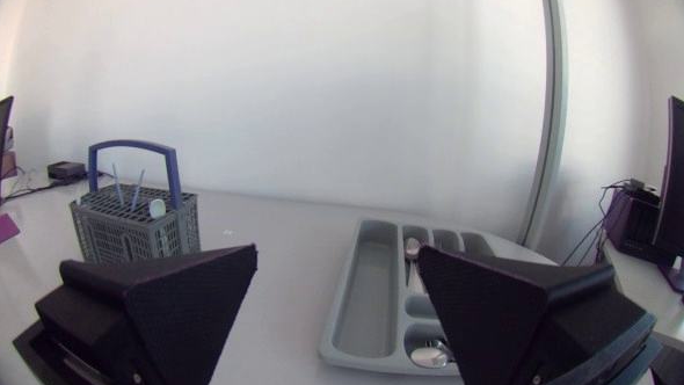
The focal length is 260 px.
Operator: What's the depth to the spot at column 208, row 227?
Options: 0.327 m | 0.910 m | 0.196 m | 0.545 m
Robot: 0.545 m
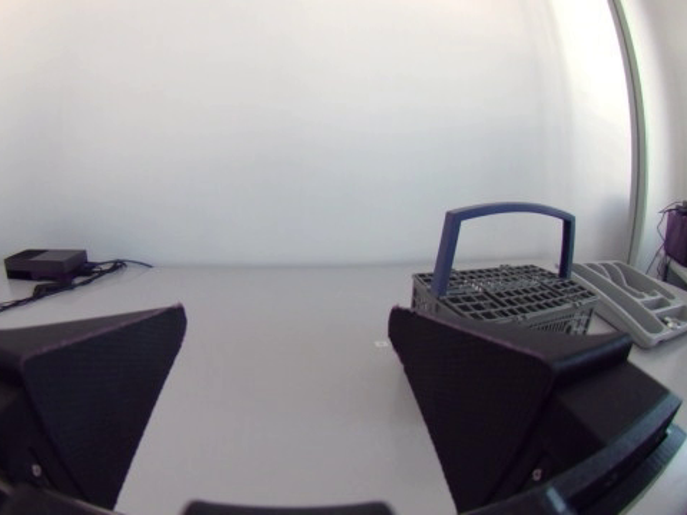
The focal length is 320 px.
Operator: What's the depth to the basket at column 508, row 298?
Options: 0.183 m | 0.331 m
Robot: 0.331 m
